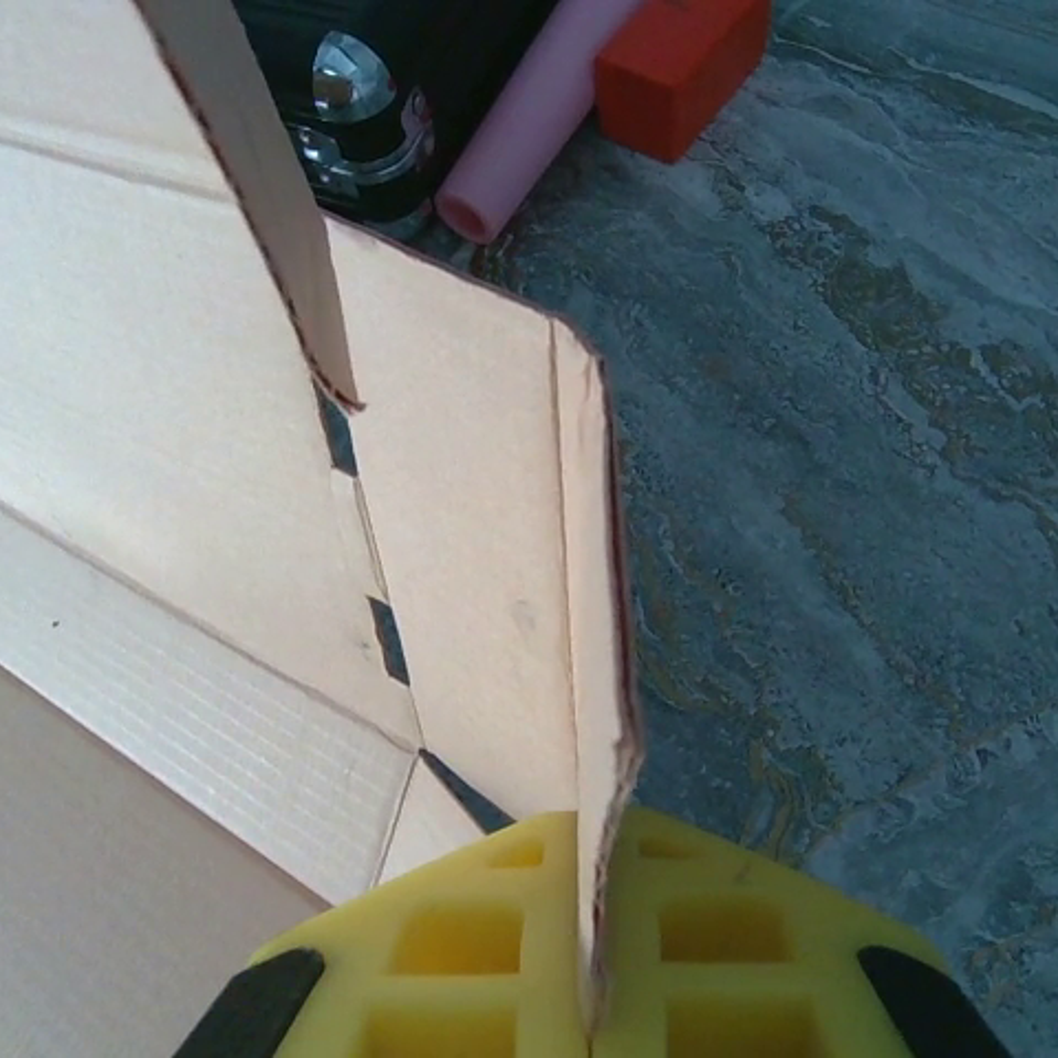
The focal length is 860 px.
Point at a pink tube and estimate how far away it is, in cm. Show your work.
Location: (545, 100)
Endpoints: (506, 88), (572, 131)
Span in pixels = sqrt((572 - 506)**2 + (131 - 88)**2) = 79 px
Physical span ~ 2.4 cm
Depth = focal length * physical span / span in pixels = 860 * 2.4 / 79 = 26.1 cm
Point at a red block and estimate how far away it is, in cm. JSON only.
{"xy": [682, 56], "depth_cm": 25.7}
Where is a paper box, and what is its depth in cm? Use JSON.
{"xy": [153, 761], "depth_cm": 19.1}
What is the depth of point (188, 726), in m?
0.186
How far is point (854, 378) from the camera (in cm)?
23.8
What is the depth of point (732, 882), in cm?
7.4
